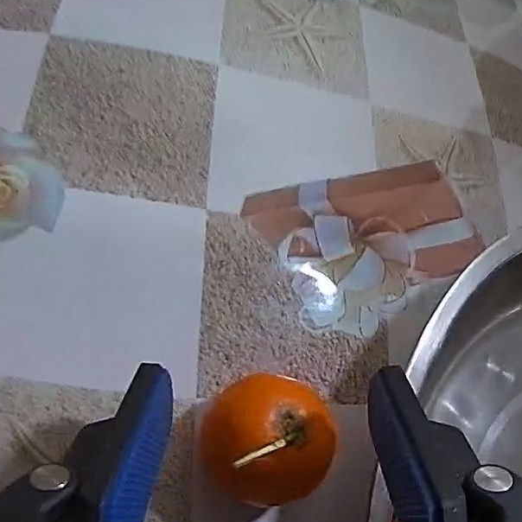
is the orange tangerine thinner than 2 centimetres across Answer: no
how far between the steel bowl near (x=473, y=303) and the orange tangerine near (x=267, y=439) Answer: about 8.5 centimetres
